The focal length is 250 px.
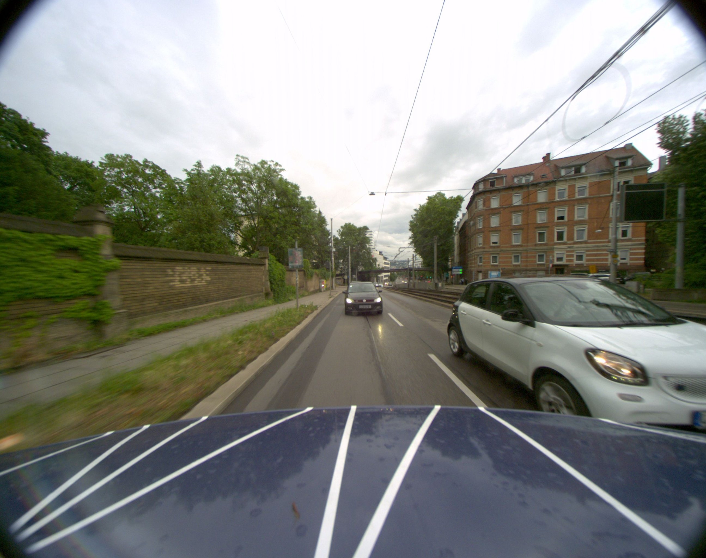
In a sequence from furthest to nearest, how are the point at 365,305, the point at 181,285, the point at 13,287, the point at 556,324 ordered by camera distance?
the point at 365,305 → the point at 181,285 → the point at 13,287 → the point at 556,324

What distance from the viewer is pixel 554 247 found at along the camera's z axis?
39.9m

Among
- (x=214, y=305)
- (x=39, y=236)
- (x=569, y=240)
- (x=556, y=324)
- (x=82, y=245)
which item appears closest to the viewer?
(x=556, y=324)

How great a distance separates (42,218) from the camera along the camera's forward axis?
1229 cm

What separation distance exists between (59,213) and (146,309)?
46.3ft

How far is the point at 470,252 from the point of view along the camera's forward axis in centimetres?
5369

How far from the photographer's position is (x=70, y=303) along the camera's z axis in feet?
16.2

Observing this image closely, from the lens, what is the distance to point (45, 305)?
4562 mm

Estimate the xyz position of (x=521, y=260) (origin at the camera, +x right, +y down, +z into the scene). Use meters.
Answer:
(28.69, -3.58, 42.53)

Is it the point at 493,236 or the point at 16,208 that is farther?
the point at 493,236

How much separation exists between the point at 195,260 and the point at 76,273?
3.62 m

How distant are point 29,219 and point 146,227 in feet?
86.0

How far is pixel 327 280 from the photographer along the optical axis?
32092 millimetres

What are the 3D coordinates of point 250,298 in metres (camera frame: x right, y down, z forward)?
(-5.15, 0.81, 12.32)

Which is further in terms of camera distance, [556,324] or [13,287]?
[13,287]

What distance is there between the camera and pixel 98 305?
5.34m

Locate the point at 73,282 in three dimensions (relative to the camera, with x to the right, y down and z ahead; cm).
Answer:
(-566, 1, 500)

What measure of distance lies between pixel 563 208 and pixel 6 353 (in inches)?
2124

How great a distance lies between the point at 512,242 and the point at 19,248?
5109 centimetres

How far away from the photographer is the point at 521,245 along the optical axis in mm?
42134

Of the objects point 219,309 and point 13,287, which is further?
point 219,309

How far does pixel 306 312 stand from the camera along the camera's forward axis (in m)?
10.8

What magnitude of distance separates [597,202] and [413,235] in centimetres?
3453
